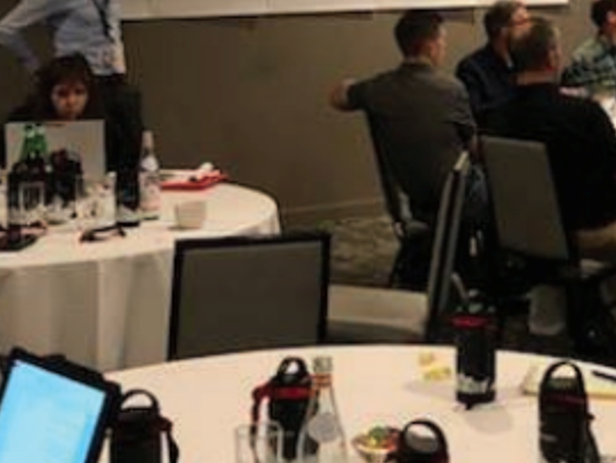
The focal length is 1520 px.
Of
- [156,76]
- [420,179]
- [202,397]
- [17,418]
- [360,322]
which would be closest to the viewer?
[17,418]

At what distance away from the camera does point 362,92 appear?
20.1 ft

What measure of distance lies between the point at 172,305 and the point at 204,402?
896 millimetres

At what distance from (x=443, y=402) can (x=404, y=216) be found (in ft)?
11.1

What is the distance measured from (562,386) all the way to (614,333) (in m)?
3.30

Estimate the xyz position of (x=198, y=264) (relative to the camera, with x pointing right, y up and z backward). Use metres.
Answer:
(-0.26, -0.08, -3.79)

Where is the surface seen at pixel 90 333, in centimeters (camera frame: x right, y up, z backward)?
(-57, -27, -418)

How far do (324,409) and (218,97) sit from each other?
5.89m

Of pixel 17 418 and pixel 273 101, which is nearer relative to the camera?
pixel 17 418

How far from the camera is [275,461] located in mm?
2429

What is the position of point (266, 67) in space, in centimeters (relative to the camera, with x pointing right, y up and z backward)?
(-22, 89, -833)

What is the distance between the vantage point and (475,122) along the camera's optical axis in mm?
6250

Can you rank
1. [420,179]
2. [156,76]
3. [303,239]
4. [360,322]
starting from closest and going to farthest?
1. [303,239]
2. [360,322]
3. [420,179]
4. [156,76]

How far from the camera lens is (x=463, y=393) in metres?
2.80

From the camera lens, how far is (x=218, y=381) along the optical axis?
305 centimetres

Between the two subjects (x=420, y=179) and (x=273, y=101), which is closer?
(x=420, y=179)

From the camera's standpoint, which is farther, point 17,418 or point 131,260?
point 131,260

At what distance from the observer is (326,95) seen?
8.50 meters

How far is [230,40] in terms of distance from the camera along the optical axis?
8249 millimetres

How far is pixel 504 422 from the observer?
2691mm

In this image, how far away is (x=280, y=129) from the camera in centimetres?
843

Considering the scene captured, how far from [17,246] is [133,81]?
152 inches

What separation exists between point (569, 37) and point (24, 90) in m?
3.24
